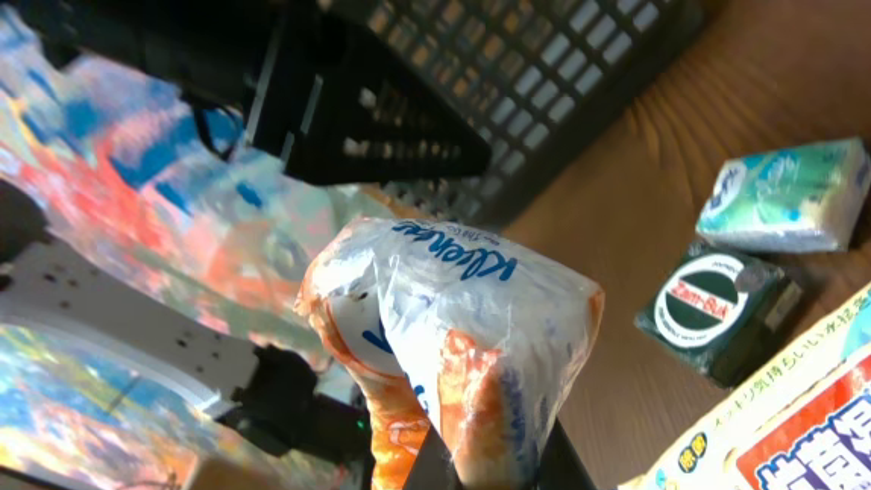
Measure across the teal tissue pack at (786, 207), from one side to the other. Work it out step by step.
True size ≈ 5.5 cm
Edge pixels: (786, 149), (786, 251)
Size in pixels = 251 - 149 = 102 px
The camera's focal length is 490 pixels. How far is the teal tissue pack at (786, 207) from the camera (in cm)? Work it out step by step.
Distance = focal length × true size / size in pixels = 490 × 5.5 / 102 = 26.4 cm
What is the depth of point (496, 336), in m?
0.07
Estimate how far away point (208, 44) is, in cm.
21.3
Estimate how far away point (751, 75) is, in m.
0.36
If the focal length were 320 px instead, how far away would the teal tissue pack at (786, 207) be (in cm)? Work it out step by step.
Distance = focal length × true size / size in pixels = 320 × 5.5 / 102 = 17.3 cm
